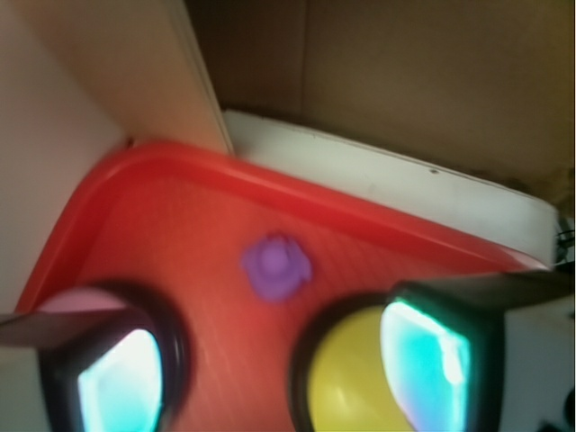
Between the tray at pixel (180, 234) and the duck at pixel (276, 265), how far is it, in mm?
62

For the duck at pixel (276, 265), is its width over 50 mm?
no

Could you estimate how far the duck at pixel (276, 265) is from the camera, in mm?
138

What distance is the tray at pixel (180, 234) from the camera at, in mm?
167

